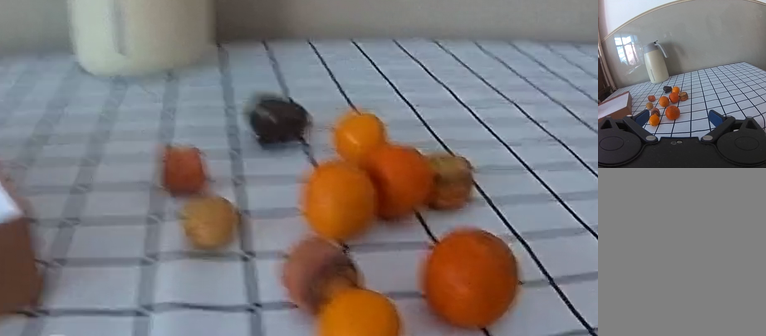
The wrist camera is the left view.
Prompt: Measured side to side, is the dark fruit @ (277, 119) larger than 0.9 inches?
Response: Yep

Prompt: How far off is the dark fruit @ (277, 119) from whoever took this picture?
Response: Around 15.7 inches.

